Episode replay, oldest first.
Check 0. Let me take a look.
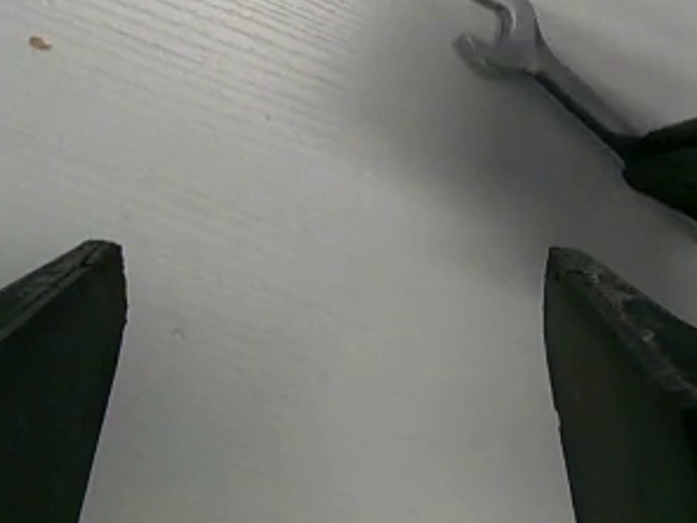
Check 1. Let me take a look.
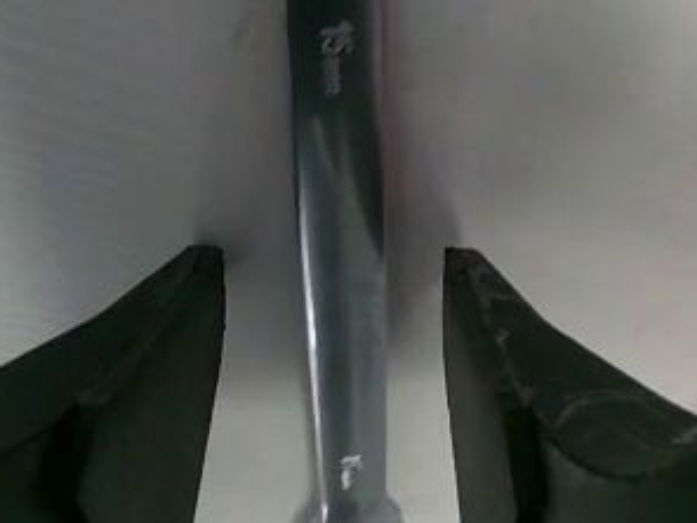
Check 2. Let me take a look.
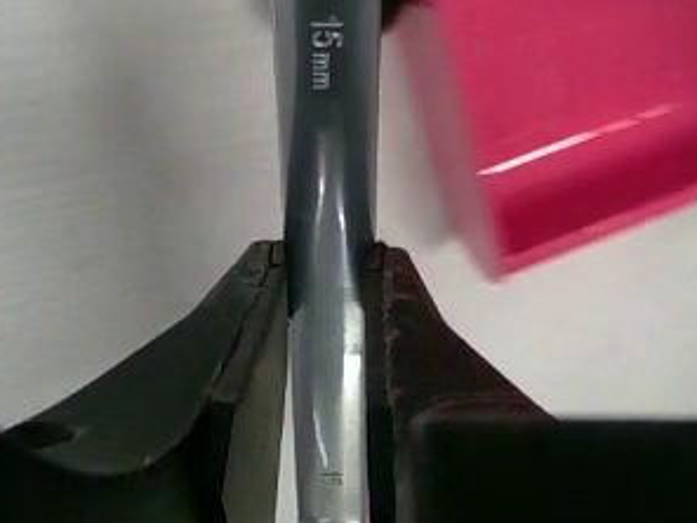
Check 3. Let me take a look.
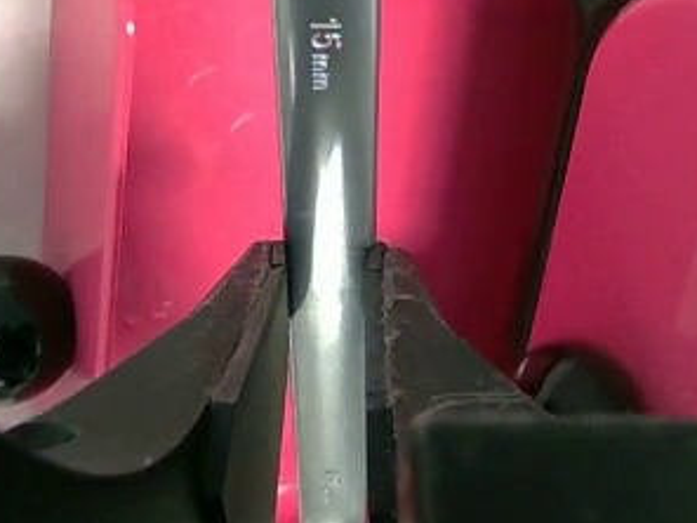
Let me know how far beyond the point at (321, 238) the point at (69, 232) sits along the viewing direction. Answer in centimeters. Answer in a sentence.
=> Depth-wise, the point at (69, 232) exceeds the point at (321, 238) by 6 cm.
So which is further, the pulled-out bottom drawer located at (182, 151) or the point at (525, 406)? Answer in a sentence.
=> Depth comparison of the pulled-out bottom drawer located at (182, 151) and the point at (525, 406): the farther is the pulled-out bottom drawer located at (182, 151).
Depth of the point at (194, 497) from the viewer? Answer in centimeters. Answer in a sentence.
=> Seen from the camera, the point at (194, 497) lies at a depth of 7 cm.
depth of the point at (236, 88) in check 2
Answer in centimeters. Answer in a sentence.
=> The point at (236, 88) in check 2 is at a depth of 24 cm.
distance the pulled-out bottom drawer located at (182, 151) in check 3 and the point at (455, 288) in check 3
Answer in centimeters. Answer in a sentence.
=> Taking depth into account, the pulled-out bottom drawer located at (182, 151) in check 3 and the point at (455, 288) in check 3 are 9 cm apart.
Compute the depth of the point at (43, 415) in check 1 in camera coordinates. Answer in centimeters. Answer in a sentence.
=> The point at (43, 415) in check 1 has a depth from the camera of 8 cm.
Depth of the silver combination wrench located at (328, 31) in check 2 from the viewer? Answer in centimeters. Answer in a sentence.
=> The depth at the silver combination wrench located at (328, 31) in check 2 is 12 cm.
